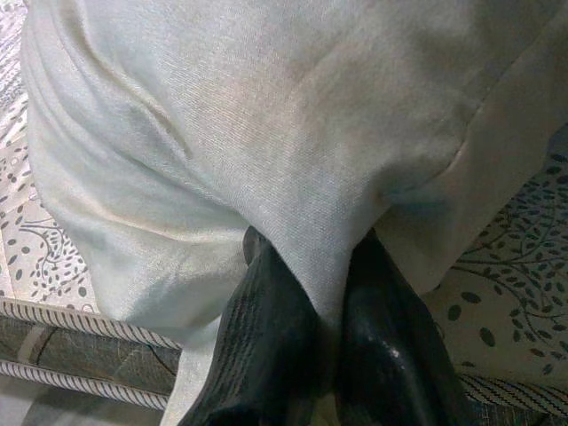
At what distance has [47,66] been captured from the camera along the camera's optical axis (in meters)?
0.13

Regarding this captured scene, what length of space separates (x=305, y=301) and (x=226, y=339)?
0.047 ft

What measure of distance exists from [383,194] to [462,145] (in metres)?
0.02

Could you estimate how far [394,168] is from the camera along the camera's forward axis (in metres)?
0.06

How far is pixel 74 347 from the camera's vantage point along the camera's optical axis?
214 mm

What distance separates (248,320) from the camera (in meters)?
0.06

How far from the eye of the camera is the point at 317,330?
63 millimetres

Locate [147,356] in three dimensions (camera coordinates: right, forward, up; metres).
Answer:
(-0.075, 0.200, -0.081)

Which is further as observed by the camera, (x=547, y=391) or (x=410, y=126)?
(x=547, y=391)

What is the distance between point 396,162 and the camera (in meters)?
0.06

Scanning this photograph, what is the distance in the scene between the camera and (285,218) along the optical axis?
6.1 cm

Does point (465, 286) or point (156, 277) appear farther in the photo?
point (465, 286)

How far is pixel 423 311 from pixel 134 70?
0.276 feet

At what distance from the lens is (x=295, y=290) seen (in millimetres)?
61

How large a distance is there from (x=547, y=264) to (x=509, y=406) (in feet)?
0.22

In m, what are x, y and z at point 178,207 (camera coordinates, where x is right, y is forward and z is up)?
(-0.032, 0.110, 0.001)

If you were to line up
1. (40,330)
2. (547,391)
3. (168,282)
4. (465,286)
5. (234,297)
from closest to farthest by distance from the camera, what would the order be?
(234,297) < (168,282) < (547,391) < (465,286) < (40,330)

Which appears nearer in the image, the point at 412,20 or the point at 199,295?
the point at 412,20

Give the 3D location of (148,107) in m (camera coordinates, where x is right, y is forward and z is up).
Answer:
(-0.033, 0.088, 0.025)

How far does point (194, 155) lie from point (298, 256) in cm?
3.2

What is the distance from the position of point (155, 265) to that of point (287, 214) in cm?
6.8

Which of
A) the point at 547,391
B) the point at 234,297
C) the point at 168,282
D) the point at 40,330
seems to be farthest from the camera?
the point at 40,330

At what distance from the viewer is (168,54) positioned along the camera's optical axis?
0.245 feet
